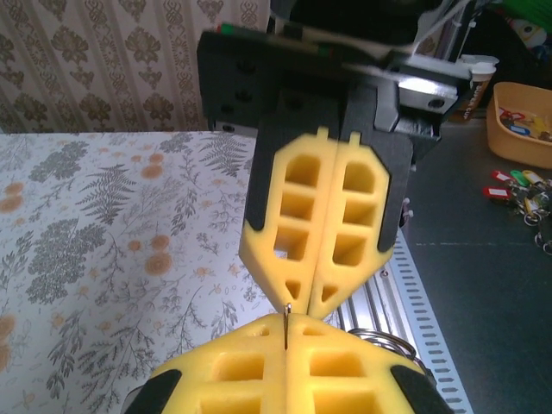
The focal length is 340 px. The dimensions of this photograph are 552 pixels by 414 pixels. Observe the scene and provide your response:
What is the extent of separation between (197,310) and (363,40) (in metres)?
0.410

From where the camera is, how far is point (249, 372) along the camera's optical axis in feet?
0.241

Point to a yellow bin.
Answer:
(517,129)

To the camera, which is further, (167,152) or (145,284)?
(167,152)

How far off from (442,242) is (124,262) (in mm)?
500

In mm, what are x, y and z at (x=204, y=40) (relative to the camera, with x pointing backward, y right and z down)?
(-110, -25, -55)

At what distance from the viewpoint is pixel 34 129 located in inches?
31.06

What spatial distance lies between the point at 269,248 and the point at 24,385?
44.3 cm

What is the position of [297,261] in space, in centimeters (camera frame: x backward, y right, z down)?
(-10.8, 0.6, 1.7)

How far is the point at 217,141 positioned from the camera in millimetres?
718

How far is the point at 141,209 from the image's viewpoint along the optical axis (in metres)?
0.576

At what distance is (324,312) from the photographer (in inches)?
4.32

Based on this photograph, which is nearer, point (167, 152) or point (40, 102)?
point (167, 152)

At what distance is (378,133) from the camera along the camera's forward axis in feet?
0.365

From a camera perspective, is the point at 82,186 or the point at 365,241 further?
the point at 82,186

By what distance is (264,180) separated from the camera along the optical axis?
0.350 feet

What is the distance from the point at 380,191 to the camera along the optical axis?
4.37 inches

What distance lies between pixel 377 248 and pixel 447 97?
0.065m
